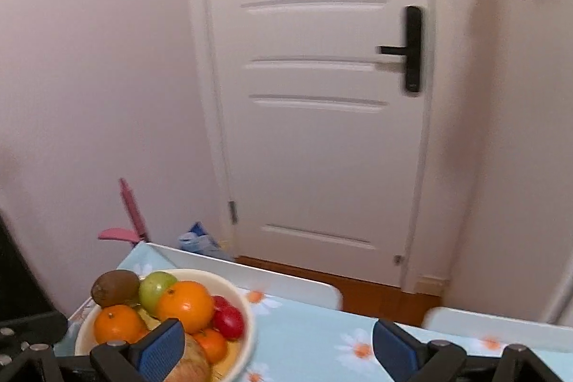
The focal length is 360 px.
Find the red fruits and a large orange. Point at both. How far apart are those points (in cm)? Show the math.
Red fruits: at (229, 321), depth ≈ 35.3 cm
Large orange: at (186, 307), depth ≈ 33.2 cm
Difference across the image ≈ 4.4 cm
Depth difference = 35.3 - 33.2 = 2.1 cm
Straight-line distance = √(difference across the image² + depth difference²) = √(4.4² + 2.1²) = 4.9 cm
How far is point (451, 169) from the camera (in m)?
1.07
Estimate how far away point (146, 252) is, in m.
0.45
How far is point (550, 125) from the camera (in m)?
0.41
